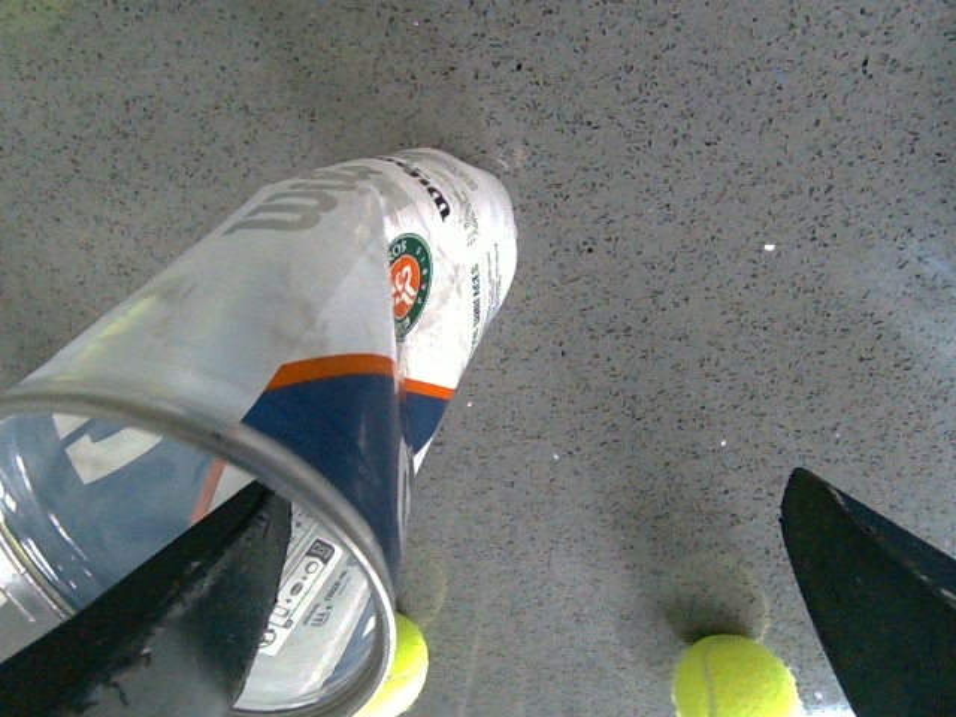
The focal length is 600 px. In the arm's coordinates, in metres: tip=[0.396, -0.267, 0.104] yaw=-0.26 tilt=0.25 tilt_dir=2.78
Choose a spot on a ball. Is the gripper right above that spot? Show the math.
Ball: at (728, 675)
Spot straight below the gripper: (600, 221)
Error right in the picture ~ 0.105 m
Error up in the picture ~ -0.242 m
Picture right, in the arm's axes = (cos(yaw), sin(yaw)) = (cos(-0.26), sin(-0.26)) = (0.966, -0.257)
Picture up, in the arm's axes = (-sin(yaw), cos(yaw)) = (0.257, 0.966)
Move = error right * picture right + error up * picture up = 0.105 * (0.966, -0.257) + (-0.242) * (0.257, 0.966) = (0.039, -0.261) m
Target = tip + move = (0.396, -0.267) + (0.039, -0.261) = (0.435, -0.528) m
Distance to move = sqrt(0.039**2 + (-0.261)**2) = 0.264 m
Lined up (within 0.02 m)? 0.264 >= 0.02, so no
